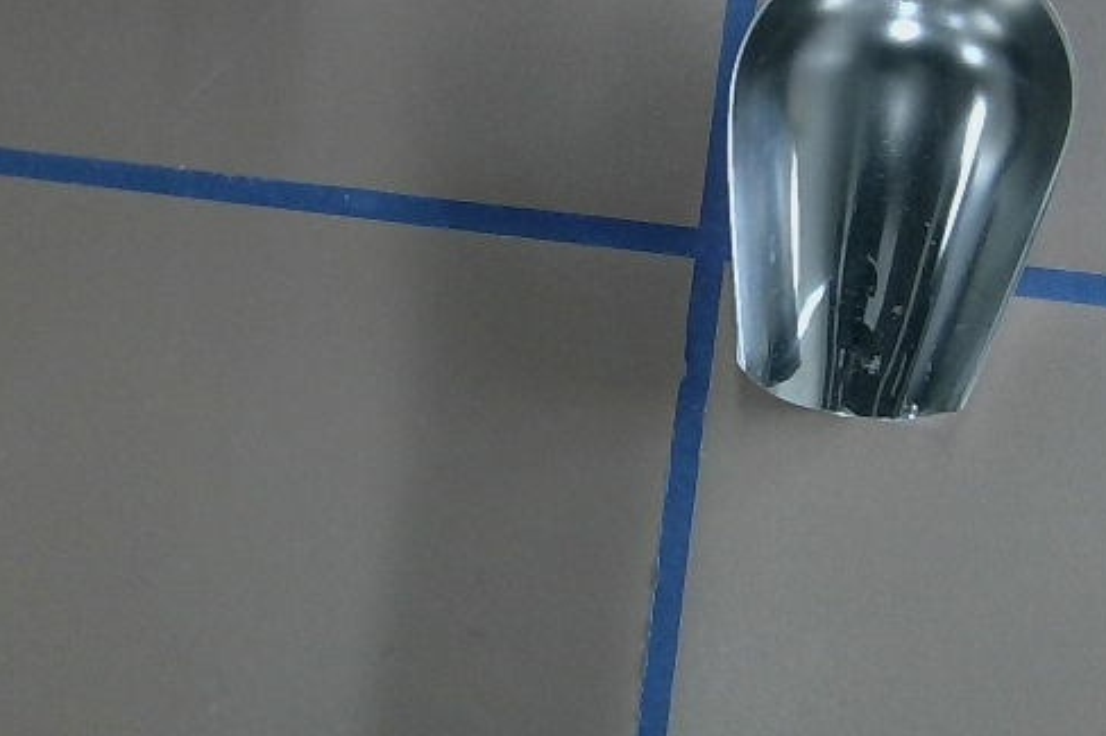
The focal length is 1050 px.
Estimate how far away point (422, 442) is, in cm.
35.6
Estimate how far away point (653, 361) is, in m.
0.348
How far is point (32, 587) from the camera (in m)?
0.370
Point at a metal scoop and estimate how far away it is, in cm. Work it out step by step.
Position in the image: (905, 73)
Opposite edges: (739, 53), (1068, 53)
Apparent size = 1068 - 739 = 329 px
Actual size ≈ 9.2 cm
Depth = focal length * actual size / apparent size = 1050 * 9.2 / 329 = 29.4 cm
